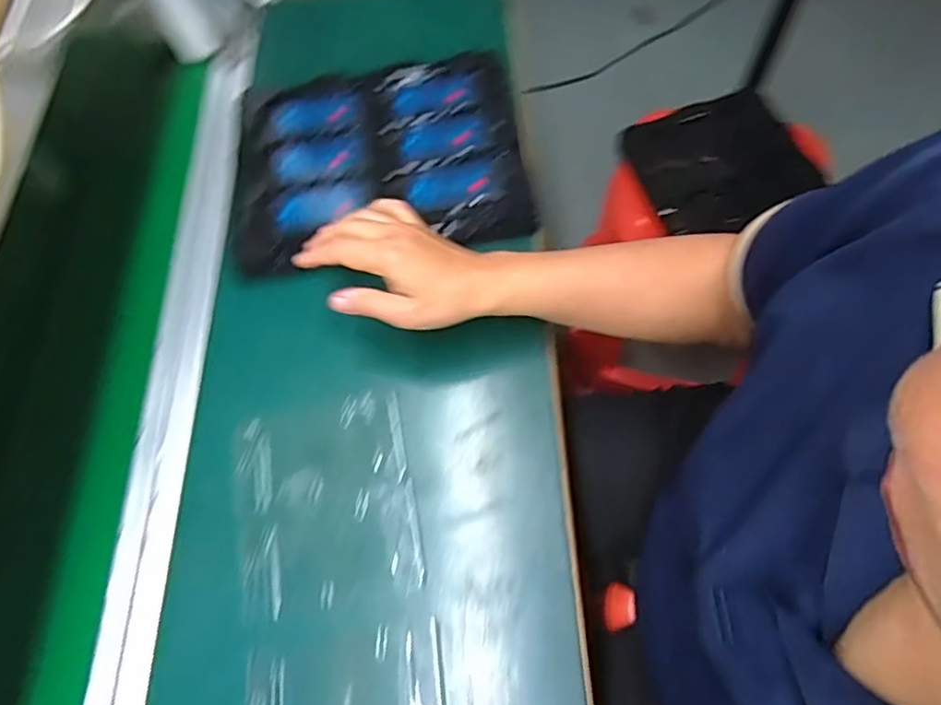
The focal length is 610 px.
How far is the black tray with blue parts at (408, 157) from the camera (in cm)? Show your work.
Edges: (234, 192), (522, 151)
True size: about 27.6 cm
Apparent size = sqrt((522 - 234)^2 + (192 - 151)^2) = 291 px
Distance from the camera = focal length * true size / apparent size = 610 * 27.6 / 291 = 57.9 cm
